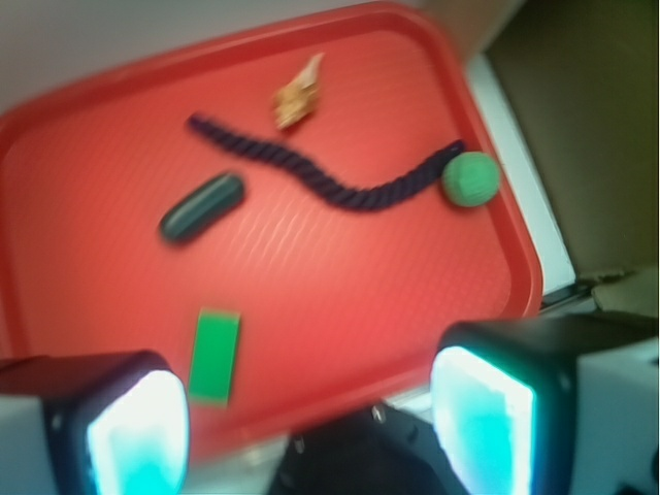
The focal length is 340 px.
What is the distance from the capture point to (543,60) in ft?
0.81

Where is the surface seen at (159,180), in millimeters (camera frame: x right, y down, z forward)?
(-122, -57, 265)

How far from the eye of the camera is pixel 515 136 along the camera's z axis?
0.29 meters

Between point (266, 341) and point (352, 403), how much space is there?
0.08 m

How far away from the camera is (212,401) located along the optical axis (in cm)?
24.3

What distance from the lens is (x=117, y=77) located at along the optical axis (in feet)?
0.87

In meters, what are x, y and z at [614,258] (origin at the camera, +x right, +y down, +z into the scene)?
(0.233, 0.004, 0.244)

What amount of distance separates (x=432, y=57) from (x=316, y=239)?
7.46 inches

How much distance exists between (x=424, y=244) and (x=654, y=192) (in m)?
0.16

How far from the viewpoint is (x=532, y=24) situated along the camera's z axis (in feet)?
0.80

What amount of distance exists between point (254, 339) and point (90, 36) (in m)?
0.27

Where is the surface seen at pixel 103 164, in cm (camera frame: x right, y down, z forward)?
(-16.9, -7.1, 26.5)

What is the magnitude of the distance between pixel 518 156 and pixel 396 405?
0.24 metres

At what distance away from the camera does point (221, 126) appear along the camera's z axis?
10.43 inches

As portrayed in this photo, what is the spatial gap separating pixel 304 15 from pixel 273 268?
0.21m

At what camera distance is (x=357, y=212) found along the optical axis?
270 mm

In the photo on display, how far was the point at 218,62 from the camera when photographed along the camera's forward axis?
0.28 m

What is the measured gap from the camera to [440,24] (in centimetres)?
27.8
